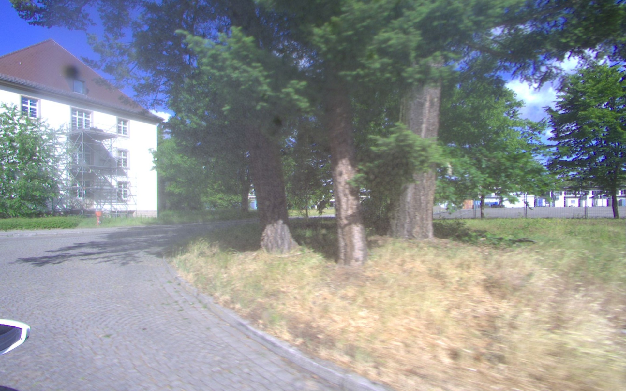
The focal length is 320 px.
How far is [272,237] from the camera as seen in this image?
6.81 meters

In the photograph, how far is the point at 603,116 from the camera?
1748 cm

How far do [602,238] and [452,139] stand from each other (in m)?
7.33

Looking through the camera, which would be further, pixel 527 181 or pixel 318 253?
pixel 527 181

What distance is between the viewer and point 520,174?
7.21 metres

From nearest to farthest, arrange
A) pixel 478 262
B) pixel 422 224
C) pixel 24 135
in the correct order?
pixel 478 262 < pixel 422 224 < pixel 24 135

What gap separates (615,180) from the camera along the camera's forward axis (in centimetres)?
1887

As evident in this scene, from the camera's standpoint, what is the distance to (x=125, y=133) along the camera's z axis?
3686cm

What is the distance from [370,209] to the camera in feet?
44.6

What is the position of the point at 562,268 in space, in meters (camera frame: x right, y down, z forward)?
(4.28, 1.11, 5.49)

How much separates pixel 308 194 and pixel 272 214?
16418mm

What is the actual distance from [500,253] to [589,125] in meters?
16.5

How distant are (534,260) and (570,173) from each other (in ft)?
58.4

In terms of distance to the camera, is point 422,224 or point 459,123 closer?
point 422,224

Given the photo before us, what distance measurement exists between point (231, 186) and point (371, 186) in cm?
3434

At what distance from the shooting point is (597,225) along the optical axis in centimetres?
1621

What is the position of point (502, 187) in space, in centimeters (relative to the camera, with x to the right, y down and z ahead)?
(518, -36, 876)

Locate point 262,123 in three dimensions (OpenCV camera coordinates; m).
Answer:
(-0.83, -1.23, 5.27)

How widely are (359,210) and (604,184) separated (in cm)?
2421

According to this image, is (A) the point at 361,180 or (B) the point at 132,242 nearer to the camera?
(A) the point at 361,180

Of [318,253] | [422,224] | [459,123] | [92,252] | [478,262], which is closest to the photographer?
[478,262]

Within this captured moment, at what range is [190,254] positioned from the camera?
866 cm

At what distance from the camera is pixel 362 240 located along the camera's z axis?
5.68 m
